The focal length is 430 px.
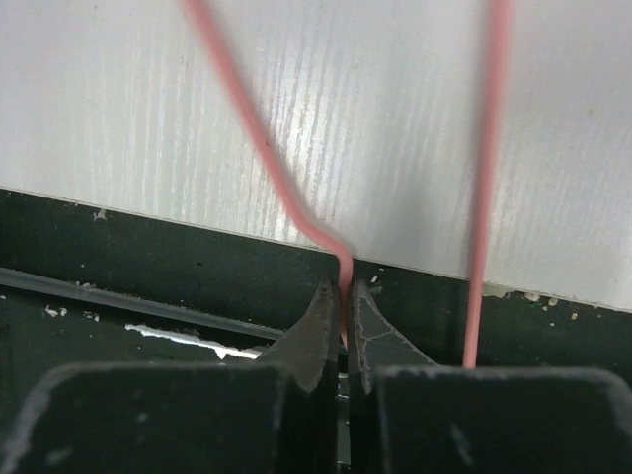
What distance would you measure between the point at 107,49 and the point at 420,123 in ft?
0.343

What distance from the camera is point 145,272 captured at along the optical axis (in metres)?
0.165

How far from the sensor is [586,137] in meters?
0.121

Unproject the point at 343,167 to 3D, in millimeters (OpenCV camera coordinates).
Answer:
(9, -22, 138)

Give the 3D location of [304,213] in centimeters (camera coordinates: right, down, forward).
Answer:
(-0.3, -0.8, 14.5)

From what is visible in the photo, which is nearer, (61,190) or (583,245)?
(583,245)

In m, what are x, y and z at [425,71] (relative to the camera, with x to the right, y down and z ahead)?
(0.033, -0.050, 0.126)

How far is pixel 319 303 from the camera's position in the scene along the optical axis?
11.7 cm

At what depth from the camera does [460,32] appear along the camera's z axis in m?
0.121

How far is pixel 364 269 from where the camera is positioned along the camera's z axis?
150mm

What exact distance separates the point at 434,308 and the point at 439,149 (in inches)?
2.17

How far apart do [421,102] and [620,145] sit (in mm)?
61

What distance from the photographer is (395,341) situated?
0.089 metres

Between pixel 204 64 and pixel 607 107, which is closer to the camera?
pixel 607 107

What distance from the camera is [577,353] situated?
14.1cm

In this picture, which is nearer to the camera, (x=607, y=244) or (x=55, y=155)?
(x=607, y=244)

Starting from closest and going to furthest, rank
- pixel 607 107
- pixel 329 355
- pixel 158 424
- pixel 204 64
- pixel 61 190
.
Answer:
pixel 158 424 < pixel 329 355 < pixel 607 107 < pixel 204 64 < pixel 61 190

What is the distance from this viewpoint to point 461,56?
0.401ft

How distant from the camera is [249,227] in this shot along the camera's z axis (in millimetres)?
150

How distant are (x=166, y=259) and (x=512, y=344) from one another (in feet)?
0.421

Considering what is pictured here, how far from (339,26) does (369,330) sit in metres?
0.090

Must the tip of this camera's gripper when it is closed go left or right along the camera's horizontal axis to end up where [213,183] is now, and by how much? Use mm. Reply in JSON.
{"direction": "left", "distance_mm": 45}

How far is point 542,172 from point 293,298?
0.093 metres

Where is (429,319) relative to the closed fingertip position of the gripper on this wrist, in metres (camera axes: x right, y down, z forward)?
(0.030, 0.012, -0.001)

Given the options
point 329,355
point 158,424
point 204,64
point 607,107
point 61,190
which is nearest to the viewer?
point 158,424

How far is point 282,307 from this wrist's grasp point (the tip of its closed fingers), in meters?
0.025

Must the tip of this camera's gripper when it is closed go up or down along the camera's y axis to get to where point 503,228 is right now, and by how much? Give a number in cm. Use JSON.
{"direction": "up", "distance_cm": 2.0}
